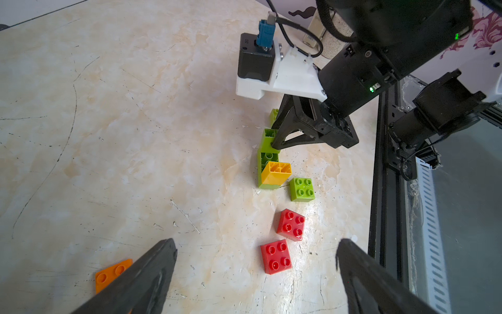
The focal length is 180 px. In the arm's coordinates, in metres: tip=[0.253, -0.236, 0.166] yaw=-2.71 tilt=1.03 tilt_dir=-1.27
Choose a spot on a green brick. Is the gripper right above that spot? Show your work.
Green brick: pixel (300, 184)
Going straight down, the gripper lands at: (227, 257)
Error right in the picture ≈ 0.106 m
Error up in the picture ≈ 0.093 m
Picture right, in the arm's axes = (cos(yaw), sin(yaw)) = (cos(-2.71), sin(-2.71)) = (-0.908, -0.418)
Picture up, in the arm's axes = (-sin(yaw), cos(yaw)) = (0.418, -0.908)
Move = error right × picture right + error up × picture up = 0.106 × (-0.908, -0.418) + 0.093 × (0.418, -0.908) = (-0.057, -0.129) m
Goal = tip + move = (0.253, -0.236) + (-0.057, -0.129) = (0.196, -0.365) m
Length of the move = √((-0.057)² + (-0.129)²) = 0.141 m
Lined up (within 0.02 m)? 0.141 ≥ 0.02, so no
